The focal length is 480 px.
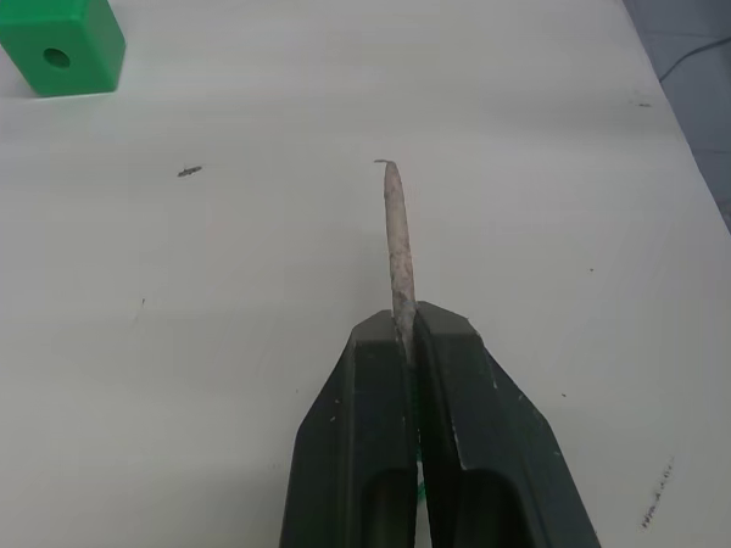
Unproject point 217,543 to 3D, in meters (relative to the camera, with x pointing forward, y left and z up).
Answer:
(0.097, 0.031, -0.056)

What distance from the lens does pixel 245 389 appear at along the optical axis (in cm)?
11.5

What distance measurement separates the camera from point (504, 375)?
72 millimetres

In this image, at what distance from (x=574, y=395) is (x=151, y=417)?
0.331 ft

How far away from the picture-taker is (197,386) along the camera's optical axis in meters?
0.115

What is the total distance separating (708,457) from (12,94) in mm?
241

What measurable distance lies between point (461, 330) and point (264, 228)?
0.078m

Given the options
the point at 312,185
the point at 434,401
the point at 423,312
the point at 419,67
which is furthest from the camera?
the point at 419,67

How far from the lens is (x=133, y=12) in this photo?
7.80 inches

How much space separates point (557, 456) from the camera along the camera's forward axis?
0.062 meters

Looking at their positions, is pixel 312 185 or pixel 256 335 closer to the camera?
pixel 256 335

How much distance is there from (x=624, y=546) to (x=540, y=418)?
57 mm

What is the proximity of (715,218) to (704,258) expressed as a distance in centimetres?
1.7

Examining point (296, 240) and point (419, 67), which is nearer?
point (296, 240)

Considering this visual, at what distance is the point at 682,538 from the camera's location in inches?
3.91

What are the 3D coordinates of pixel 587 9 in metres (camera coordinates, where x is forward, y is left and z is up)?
(0.201, -0.094, 0.112)

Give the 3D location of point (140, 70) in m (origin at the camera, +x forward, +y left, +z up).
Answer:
(0.179, 0.085, 0.077)

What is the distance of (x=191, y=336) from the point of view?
0.122 m

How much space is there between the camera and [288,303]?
0.127 meters

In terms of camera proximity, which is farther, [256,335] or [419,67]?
[419,67]

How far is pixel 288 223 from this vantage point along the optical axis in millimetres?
141

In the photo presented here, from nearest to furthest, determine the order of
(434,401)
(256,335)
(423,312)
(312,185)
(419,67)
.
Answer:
(434,401), (423,312), (256,335), (312,185), (419,67)
